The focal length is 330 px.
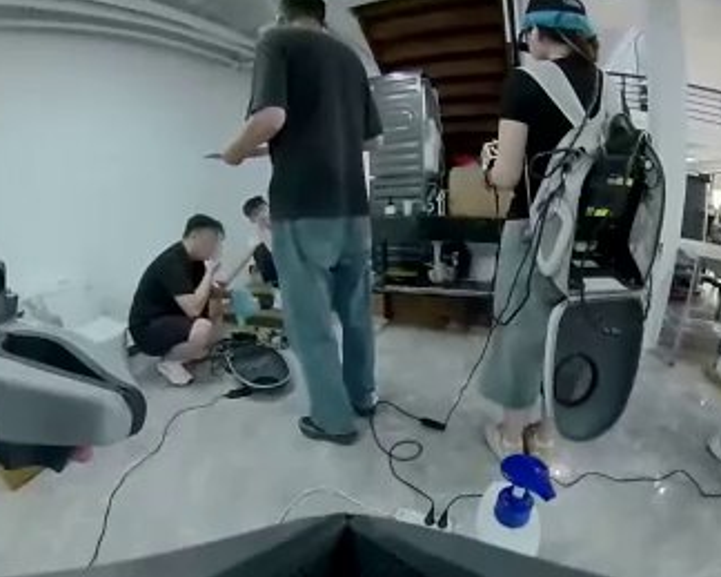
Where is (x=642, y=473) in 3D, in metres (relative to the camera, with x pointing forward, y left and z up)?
(0.966, -1.118, -0.670)

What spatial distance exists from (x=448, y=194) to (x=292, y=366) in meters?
1.70

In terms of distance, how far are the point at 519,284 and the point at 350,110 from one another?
0.84 metres

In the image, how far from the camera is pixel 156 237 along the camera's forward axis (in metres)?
2.62

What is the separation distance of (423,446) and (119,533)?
4.055ft

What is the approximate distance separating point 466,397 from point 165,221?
2719mm

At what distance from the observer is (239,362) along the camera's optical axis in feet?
6.27

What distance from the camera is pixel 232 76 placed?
10.998ft

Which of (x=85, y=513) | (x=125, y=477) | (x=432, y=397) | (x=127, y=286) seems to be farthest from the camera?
(x=127, y=286)

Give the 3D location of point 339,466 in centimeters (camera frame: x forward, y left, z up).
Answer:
(119.2, 8.3, -68.9)

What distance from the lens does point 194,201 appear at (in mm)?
2987

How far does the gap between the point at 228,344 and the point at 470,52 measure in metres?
3.39

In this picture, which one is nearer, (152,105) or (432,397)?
(432,397)

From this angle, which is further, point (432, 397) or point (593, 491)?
point (432, 397)

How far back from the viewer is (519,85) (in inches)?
32.42

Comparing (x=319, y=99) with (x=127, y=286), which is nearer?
(x=319, y=99)

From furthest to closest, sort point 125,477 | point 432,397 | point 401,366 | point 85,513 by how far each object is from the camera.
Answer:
point 401,366 → point 432,397 → point 125,477 → point 85,513

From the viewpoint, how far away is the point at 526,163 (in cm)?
90.5

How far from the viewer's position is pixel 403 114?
8.931 feet

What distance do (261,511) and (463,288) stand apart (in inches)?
77.54

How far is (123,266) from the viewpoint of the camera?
7.722 ft

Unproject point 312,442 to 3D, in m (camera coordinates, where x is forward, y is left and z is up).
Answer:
(1.347, 0.209, -0.659)

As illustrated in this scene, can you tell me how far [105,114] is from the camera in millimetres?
2147
